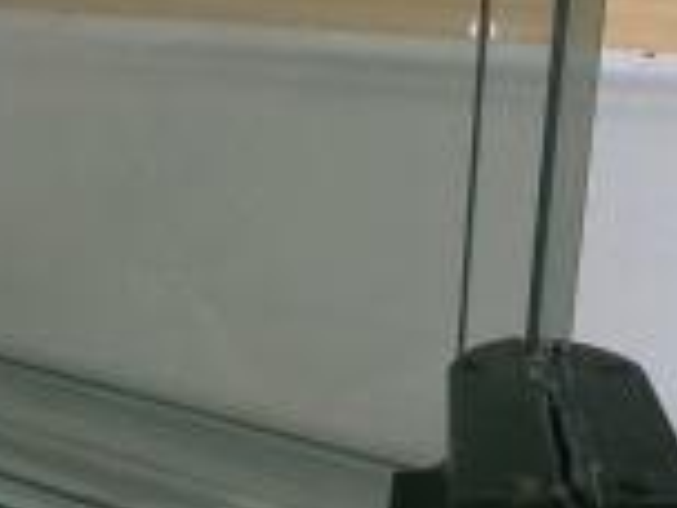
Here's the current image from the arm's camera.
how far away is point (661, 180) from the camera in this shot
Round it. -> I'd say 20 centimetres.
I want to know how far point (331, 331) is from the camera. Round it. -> 12 centimetres.
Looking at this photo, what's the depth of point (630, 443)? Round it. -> 8 centimetres, roughly.
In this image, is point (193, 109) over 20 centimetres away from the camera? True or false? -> False
